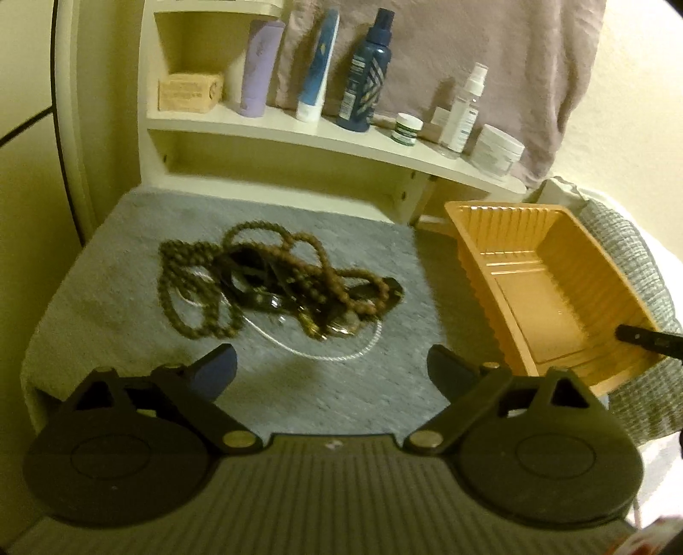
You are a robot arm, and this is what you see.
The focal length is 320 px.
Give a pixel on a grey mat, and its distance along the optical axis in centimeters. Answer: (107,299), 21cm
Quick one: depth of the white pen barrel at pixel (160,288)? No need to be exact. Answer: Not in this picture
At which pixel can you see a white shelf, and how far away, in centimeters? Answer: (299,128), 31cm
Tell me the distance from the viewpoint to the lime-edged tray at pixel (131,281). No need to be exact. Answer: No lime-edged tray visible
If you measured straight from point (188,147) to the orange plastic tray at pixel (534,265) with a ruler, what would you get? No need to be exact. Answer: 49cm
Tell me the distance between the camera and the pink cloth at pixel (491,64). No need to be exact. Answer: 31cm
